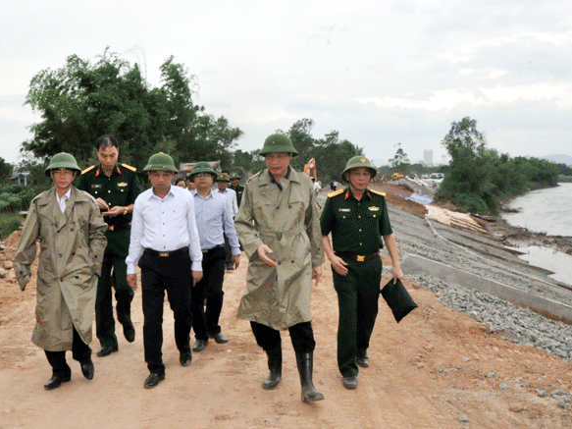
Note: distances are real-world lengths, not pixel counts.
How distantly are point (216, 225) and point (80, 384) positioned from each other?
2174 mm

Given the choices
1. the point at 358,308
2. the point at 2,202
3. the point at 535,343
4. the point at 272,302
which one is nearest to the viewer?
the point at 272,302

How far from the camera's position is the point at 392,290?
5104mm

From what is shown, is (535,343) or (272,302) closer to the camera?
(272,302)

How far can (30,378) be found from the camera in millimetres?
4768

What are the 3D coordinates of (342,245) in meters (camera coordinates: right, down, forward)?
(0.55, 0.30, 4.87)

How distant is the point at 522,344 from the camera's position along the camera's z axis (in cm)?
702

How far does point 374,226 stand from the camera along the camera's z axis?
15.9 feet

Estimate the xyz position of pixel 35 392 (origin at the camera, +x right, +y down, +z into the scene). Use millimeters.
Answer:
(-2222, 1577, 4426)

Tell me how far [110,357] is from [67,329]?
1.13 meters

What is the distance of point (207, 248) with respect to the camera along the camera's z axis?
5.69m

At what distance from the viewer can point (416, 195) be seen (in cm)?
4836

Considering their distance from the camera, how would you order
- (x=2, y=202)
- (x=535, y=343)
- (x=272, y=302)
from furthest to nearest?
(x=2, y=202) → (x=535, y=343) → (x=272, y=302)

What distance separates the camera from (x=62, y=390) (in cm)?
445

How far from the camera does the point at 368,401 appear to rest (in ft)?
14.4

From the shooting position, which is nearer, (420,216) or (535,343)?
(535,343)

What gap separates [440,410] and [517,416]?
645 millimetres

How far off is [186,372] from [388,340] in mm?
2739

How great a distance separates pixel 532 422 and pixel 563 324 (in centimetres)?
800

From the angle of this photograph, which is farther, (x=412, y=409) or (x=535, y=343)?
(x=535, y=343)

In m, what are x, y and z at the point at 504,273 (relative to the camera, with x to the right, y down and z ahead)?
(7.92, 2.13, 18.20)

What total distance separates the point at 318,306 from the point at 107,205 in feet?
13.4

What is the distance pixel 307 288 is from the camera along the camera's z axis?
4.15 metres
